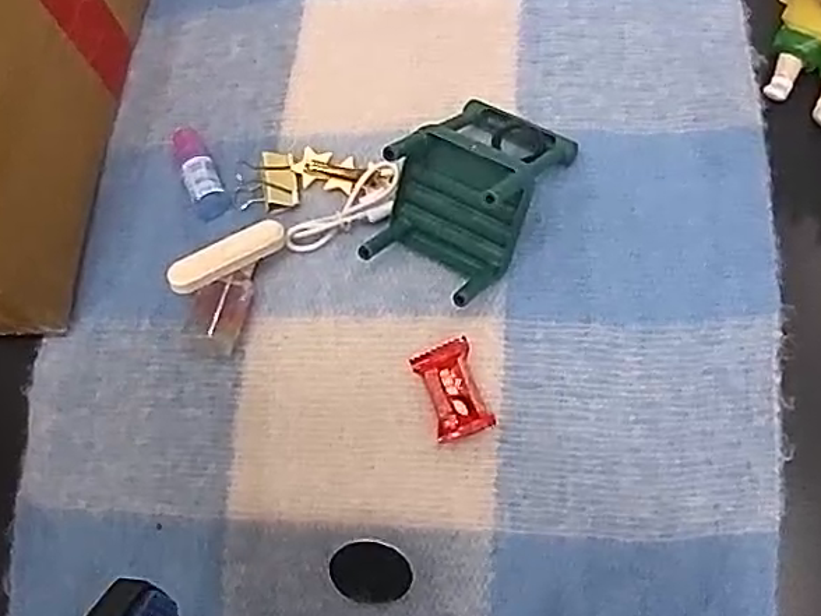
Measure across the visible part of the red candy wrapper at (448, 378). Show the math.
Real size ≈ 4.5 cm
Edge pixels: (436, 346), (470, 435)
Size in pixels = sqrt((470 - 436)^2 + (435 - 346)^2) = 95 px
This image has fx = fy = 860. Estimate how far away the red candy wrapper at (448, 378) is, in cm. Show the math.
Distance = focal length * real size / size in pixels = 860 * 4.5 / 95 = 40.7 cm
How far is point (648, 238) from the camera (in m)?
0.430
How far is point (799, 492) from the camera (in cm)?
39.2
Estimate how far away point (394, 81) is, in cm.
46.3
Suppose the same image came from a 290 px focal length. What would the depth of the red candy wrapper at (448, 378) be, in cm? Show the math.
Distance = focal length * real size / size in pixels = 290 * 4.5 / 95 = 13.7 cm
